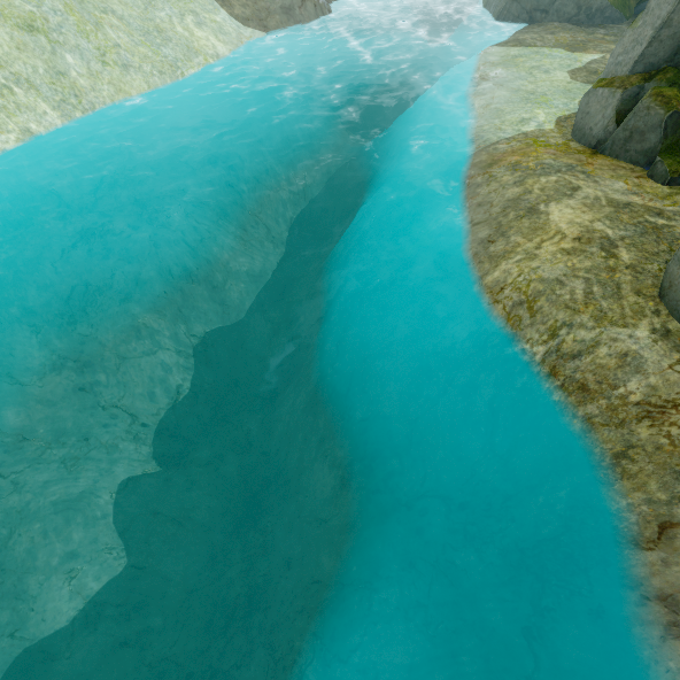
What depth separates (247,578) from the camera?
13.0 m

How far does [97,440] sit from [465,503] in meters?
11.9

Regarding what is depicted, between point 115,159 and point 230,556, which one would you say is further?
point 115,159

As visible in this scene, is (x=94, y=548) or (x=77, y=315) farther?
(x=77, y=315)

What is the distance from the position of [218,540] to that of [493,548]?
35.3 ft

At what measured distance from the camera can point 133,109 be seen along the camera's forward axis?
16527mm

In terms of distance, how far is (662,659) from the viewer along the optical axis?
15.4 ft

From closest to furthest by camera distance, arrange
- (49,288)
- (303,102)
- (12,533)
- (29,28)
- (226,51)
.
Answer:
1. (12,533)
2. (49,288)
3. (29,28)
4. (226,51)
5. (303,102)

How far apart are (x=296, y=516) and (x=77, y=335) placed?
10.2m

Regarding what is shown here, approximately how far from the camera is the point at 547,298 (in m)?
7.42

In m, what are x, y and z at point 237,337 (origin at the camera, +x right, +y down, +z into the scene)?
(-4.67, -0.14, 16.75)

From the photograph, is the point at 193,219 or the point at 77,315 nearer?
the point at 77,315

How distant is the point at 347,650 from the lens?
22.5ft

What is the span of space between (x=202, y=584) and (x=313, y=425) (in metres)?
6.72

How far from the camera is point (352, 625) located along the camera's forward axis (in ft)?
23.8

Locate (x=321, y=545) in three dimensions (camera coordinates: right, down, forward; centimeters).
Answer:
(-53, 580, 1049)

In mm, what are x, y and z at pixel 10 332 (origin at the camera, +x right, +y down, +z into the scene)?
(-11115, -257, 12460)

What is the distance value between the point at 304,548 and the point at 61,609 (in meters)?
6.58

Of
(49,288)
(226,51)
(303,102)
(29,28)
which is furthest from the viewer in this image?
(303,102)

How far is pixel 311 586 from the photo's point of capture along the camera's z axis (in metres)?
9.65

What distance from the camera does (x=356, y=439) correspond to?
405 inches

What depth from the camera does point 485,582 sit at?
265 inches

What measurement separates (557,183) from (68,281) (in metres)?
16.2
